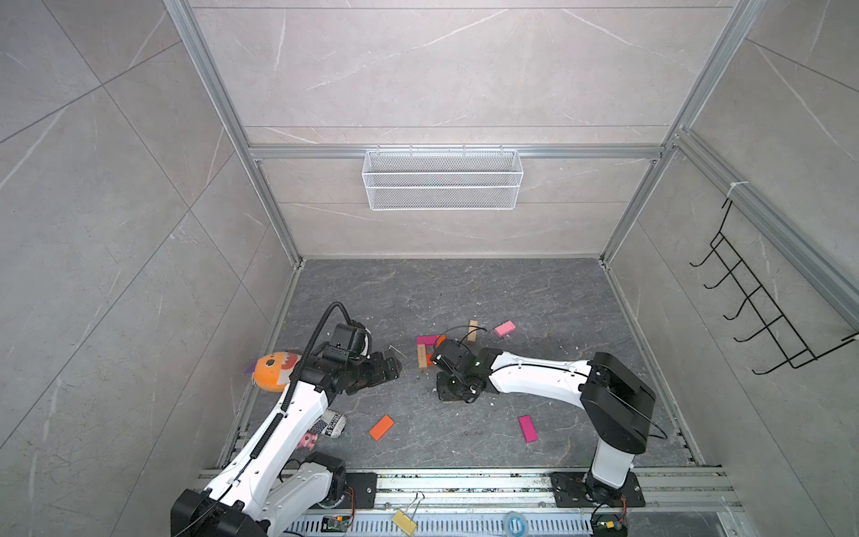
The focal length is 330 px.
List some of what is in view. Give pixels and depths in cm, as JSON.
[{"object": "orange block", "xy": [385, 422], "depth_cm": 84.0}, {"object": "magenta block", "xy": [530, 435], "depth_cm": 83.0}]
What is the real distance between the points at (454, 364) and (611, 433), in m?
0.31
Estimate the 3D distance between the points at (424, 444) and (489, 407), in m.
0.20
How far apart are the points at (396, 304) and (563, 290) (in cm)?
57.9
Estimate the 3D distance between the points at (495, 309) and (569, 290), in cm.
28.0
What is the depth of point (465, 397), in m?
0.75
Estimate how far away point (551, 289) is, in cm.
114.1
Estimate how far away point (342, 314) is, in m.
0.70
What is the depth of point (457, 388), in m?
0.74
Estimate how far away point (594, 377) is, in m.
0.51
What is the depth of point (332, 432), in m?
0.81
